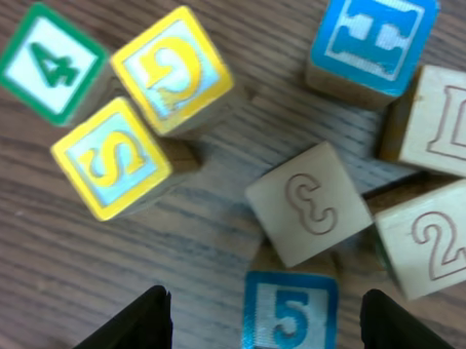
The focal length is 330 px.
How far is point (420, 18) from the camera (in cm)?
9.5
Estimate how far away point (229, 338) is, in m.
0.14
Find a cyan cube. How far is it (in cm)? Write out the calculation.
Location: (374, 32)
Edge pixels: (322, 22), (417, 61)
Size in the image = sqrt((417 - 322)^2 + (61 - 22)^2) = 103 px
Real size: about 3.0 cm
Distance from the camera = focal length * real size / size in the image = 330 * 3.0 / 103 = 9.6 cm
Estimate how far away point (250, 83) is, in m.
0.13
